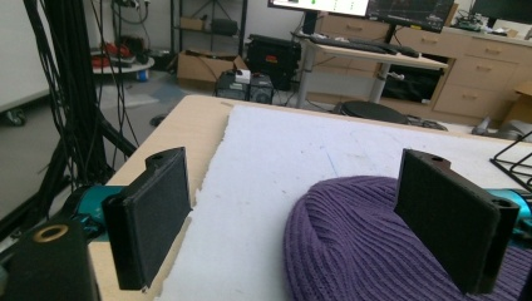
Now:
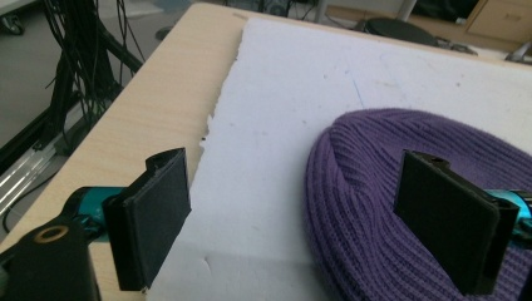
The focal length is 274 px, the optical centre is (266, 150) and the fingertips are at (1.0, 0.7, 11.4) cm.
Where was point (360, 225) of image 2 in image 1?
[333, 279]
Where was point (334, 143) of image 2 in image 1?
[308, 207]
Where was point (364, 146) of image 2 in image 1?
[336, 208]
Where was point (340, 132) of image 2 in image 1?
[314, 197]
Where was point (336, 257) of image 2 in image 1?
out of view
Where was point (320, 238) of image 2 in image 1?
[298, 295]
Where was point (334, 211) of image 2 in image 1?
[309, 267]
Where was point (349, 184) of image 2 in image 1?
[322, 242]
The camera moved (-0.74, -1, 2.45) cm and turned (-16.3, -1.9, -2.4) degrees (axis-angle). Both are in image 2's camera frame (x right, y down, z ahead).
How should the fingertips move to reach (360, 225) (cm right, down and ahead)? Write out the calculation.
In image 1: (333, 279)
Lens distortion: small
Corrected for the turn = (333, 279) rotated by (16.3, 1.9, 2.4) degrees = (333, 196)
Parallax in y = 196 - 225 = -29 px
Pixels from centre = 196 - 150 = 46 px
Depth = (focal length * move down - pixels from centre * move ahead) / parallax = (274 * (-1) - 46 * 2.45) / (-29) = (-274 - 112.7) / (-29) = -386.7 / (-29) = 13.3 cm
Right of the camera = (x - centre x) * depth / focal length = (360 - 266) * 13.3 / 274 = 4.6 cm
Down from the camera = (y - centre y) * depth / focal length = (225 - 150) * 13.3 / 274 = 3.6 cm
Offset = (right, down, depth) - fingertips = (4.6, 3.6, 13.3) - (1.0, 0.7, 11.4) = (3.6, 2.9, 1.9) cm
Between the fingers? no
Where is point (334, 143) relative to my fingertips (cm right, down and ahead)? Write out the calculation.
In image 1: (308, 207)
Lens distortion: small
Corrected for the turn = (308, 207) rotated by (16.3, 1.9, 2.4) degrees = (316, 130)
Parallax in x = 316 - 334 = -18 px
Pixels from centre = 316 - 266 = 50 px
Depth = (focal length * move right - pixels from centre * move ahead) / parallax = (274 * (-0.74) - 50 * 2.45) / (-18) = (-202.76 - 122.5) / (-18) = -325.26 / (-18) = 18.1 cm
Right of the camera = (x - centre x) * depth / focal length = (334 - 266) * 18.1 / 274 = 4.5 cm
Down from the camera = (y - centre y) * depth / focal length = (143 - 150) * 18.1 / 274 = -0.5 cm
Offset = (right, down, depth) - fingertips = (4.5, -0.5, 18.1) - (1.0, 0.7, 11.4) = (3.5, -1.2, 6.7) cm
Between the fingers? no
